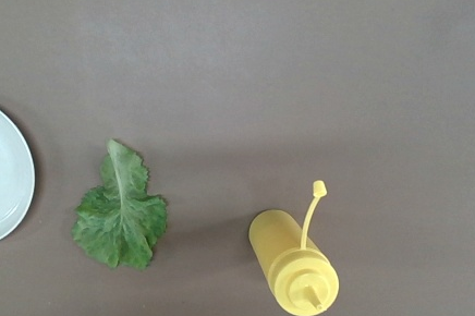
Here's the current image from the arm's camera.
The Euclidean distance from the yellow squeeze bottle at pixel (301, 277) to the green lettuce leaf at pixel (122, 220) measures 243 millimetres.
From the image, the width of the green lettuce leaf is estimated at 113 millimetres.
